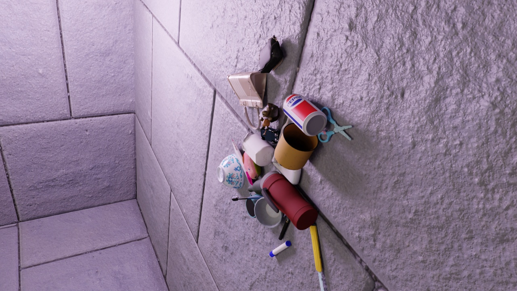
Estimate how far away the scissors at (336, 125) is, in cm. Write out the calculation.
Edge pixels: (326, 106), (326, 142)
Real size across the view ≈ 9.1 cm
Apparent size = 142 − 106 = 36 px
Focal length ≈ 370 px
Distance from the camera = focal length × real size / apparent size = 370 × 9.1 / 36 = 93.5 cm
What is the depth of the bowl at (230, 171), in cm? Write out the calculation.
Edge pixels: (231, 154), (231, 188)
Real size across the view ≈ 13.7 cm
Apparent size = 188 − 154 = 34 px
Distance from the camera = focal length × real size / apparent size = 370 × 13.7 / 34 = 149.1 cm
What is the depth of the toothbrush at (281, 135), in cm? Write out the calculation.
Edge pixels: (288, 117), (273, 164)
Real size across the view ≈ 14.8 cm
Apparent size = √((288 − 273)² + (164 − 117)²) = 49 px
Distance from the camera = focal length × real size / apparent size = 370 × 14.8 / 49 = 111.8 cm
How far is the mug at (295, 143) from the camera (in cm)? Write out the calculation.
Edge pixels: (302, 131), (282, 166)
Real size across the view ≈ 11.3 cm
Apparent size = √((302 − 282)² + (166 − 131)²) = 40 px
Distance from the camera = focal length × real size / apparent size = 370 × 11.3 / 40 = 104.5 cm
